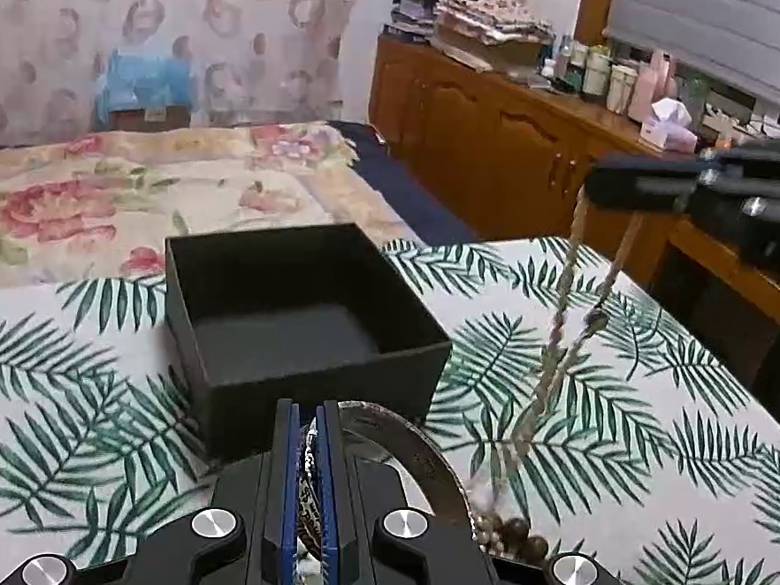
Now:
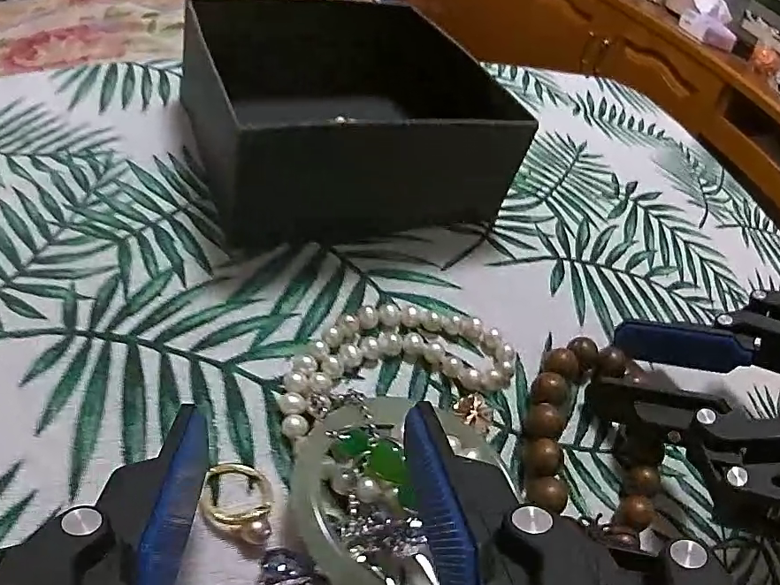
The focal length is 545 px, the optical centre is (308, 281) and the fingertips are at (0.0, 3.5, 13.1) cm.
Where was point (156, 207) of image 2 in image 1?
[151, 425]
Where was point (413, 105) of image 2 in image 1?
[362, 313]
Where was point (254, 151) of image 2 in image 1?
[222, 399]
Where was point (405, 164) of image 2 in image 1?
[343, 392]
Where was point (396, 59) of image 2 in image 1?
[347, 266]
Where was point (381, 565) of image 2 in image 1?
out of view
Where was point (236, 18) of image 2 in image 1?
[207, 251]
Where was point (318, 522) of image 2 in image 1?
out of view
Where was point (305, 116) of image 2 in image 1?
[264, 354]
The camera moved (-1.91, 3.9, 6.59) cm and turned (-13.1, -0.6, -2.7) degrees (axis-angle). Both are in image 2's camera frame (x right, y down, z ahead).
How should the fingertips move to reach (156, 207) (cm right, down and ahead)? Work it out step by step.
Match in image 1: (151, 425)
Lens distortion: too large to triangulate
Estimated depth ≈ 22.0 cm
Right of the camera ≈ -6.4 cm
Down from the camera ≈ -3.1 cm
From the fingertips = (right, down, depth) − fingertips = (-6.4, -3.1, 22.0) − (0.0, 3.5, 13.1) = (-6.4, -6.6, 8.9) cm
Is that point where the fingertips would close? no
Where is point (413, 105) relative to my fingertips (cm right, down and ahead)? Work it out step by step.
Match in image 1: (362, 313)
Lens distortion: too large to triangulate
Estimated depth ≈ 29.3 cm
Right of the camera ≈ 6.0 cm
Down from the camera ≈ -9.9 cm
From the fingertips = (right, down, depth) − fingertips = (6.0, -9.9, 29.3) − (0.0, 3.5, 13.1) = (6.0, -13.4, 16.2) cm
Is that point where the fingertips would close? no
